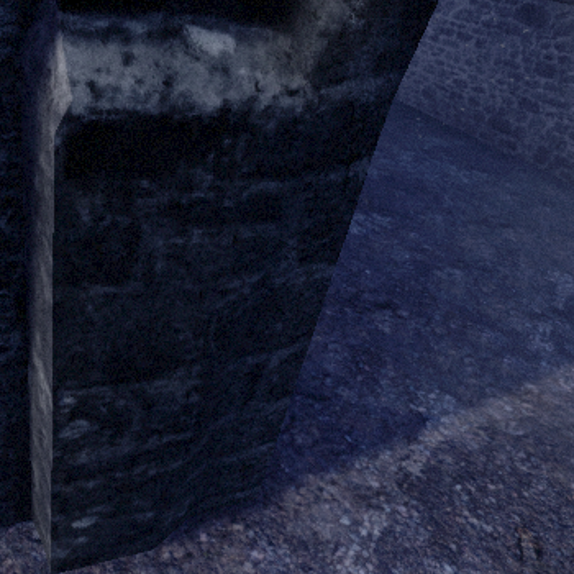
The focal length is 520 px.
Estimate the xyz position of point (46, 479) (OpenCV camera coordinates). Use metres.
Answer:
(-1.11, 0.88, 2.36)

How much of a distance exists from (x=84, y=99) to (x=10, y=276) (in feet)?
2.99

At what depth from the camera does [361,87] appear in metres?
1.82

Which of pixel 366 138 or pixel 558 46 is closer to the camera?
pixel 366 138

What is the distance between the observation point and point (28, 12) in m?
1.43

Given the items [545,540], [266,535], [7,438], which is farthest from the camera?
[545,540]

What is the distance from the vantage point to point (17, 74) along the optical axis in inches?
58.5

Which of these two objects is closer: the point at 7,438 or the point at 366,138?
the point at 366,138

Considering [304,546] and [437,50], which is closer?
[304,546]

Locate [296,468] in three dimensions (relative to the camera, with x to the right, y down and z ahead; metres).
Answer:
(0.03, 1.18, 3.65)

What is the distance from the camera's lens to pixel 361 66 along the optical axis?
5.73ft

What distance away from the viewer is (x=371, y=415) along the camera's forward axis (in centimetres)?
422

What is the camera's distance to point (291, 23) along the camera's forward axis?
64.2 inches

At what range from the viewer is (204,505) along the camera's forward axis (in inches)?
124

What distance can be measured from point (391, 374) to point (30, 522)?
2.95 m

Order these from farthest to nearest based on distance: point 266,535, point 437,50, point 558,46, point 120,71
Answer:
point 437,50 → point 558,46 → point 266,535 → point 120,71

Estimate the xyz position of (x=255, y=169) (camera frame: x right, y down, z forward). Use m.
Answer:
(-0.12, -0.40, 1.75)

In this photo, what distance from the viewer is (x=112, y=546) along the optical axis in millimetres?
2776

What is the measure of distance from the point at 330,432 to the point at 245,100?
291cm

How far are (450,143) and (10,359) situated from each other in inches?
396

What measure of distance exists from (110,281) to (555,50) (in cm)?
1057

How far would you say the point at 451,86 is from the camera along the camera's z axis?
38.0ft

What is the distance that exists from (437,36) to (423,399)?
32.1 ft
